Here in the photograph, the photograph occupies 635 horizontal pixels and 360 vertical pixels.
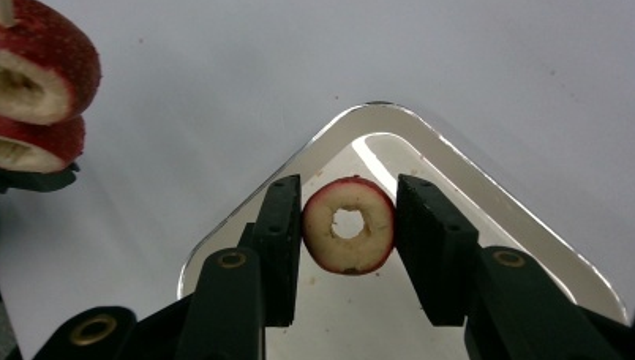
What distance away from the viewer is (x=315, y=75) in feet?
0.672

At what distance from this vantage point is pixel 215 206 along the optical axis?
19.8 cm

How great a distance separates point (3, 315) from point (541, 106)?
0.333 meters

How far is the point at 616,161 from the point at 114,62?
1.021 ft

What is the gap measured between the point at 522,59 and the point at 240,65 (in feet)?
0.531

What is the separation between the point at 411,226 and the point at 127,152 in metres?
0.206

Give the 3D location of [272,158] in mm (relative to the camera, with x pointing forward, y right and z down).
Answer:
(197, -26, -12)

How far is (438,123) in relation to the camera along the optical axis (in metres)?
0.178

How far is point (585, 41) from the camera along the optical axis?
0.555 feet

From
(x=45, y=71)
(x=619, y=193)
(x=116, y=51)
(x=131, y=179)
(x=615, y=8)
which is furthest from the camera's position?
(x=116, y=51)

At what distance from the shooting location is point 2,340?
8.28 inches

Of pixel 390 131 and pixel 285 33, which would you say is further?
pixel 285 33

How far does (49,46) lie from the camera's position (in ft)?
0.288

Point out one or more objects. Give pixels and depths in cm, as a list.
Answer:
- shallow rectangular metal tray (493, 198): 15.0 cm

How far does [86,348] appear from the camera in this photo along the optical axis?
0.166ft

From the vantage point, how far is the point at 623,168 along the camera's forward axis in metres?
0.151

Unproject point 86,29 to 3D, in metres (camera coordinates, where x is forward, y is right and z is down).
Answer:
(0.271, -0.183, -0.119)

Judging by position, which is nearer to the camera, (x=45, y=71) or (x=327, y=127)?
(x=45, y=71)
